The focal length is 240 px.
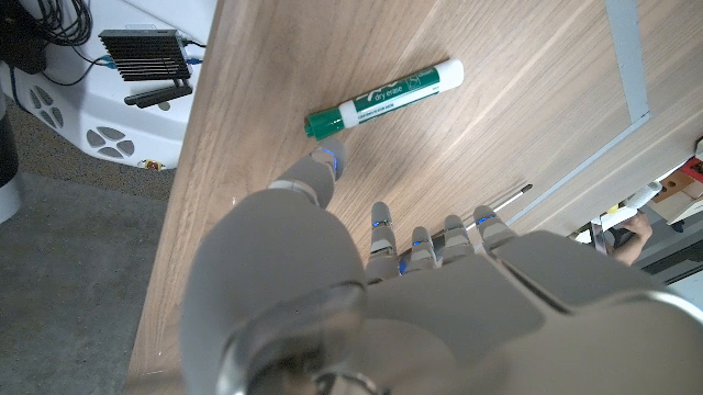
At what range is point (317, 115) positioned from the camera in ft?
0.583

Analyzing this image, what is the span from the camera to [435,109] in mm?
212

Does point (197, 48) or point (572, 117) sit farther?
point (197, 48)

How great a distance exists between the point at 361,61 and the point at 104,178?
1419mm

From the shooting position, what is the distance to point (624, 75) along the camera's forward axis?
0.248 m

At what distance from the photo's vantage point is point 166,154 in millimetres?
706

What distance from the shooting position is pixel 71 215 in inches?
38.11

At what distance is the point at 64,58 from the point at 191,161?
2.244 ft

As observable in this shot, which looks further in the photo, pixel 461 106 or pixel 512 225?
pixel 512 225

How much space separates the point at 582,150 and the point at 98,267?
56.16 inches

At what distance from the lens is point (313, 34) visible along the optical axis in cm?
14.9

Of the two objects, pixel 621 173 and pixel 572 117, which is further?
pixel 621 173

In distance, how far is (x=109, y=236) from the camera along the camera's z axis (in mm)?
1000

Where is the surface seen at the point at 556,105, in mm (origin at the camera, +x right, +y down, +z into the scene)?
(210, -98, 251)

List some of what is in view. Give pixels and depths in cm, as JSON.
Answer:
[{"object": "marker", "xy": [383, 99], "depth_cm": 17.4}]

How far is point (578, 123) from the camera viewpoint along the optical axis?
0.923 ft

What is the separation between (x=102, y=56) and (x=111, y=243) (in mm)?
748

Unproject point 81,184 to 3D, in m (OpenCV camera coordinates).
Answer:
(-1.170, -0.099, 1.052)
